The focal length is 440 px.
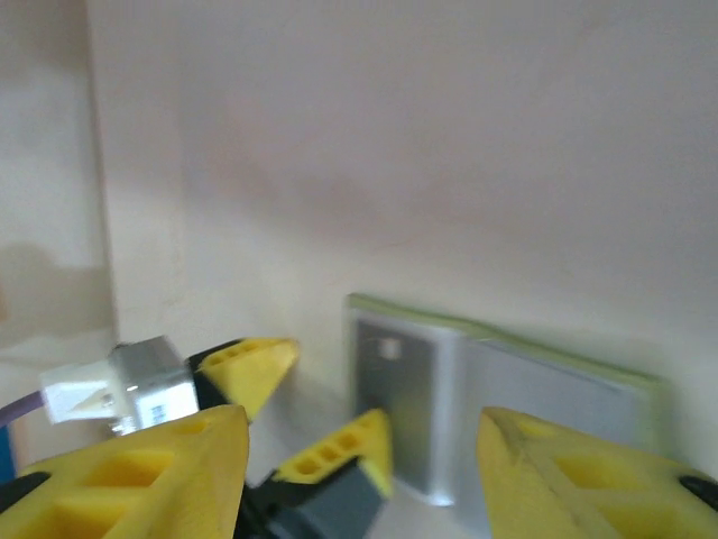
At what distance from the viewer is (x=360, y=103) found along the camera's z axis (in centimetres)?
23.6

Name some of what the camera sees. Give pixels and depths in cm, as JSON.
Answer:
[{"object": "holder", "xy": [527, 386], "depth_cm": 19.0}]

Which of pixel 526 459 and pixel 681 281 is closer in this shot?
pixel 526 459

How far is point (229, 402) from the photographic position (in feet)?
0.944

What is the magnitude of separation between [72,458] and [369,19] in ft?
0.743

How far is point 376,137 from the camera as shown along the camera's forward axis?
232 millimetres

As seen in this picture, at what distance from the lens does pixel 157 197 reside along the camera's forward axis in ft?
1.441

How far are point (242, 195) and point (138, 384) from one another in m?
0.183

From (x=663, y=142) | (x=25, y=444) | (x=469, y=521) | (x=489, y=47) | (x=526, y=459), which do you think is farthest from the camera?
(x=25, y=444)

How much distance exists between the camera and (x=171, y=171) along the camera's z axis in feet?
1.344

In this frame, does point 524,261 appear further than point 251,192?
No

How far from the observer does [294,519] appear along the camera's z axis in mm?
188

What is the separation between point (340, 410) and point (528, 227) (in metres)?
0.171

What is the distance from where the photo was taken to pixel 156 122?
41.7 centimetres

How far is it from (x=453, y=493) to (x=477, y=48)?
214mm

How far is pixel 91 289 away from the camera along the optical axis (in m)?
0.607

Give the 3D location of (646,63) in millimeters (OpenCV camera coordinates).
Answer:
(97, -69, 146)

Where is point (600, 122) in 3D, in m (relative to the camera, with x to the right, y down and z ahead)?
(0.088, -0.053, 0.158)
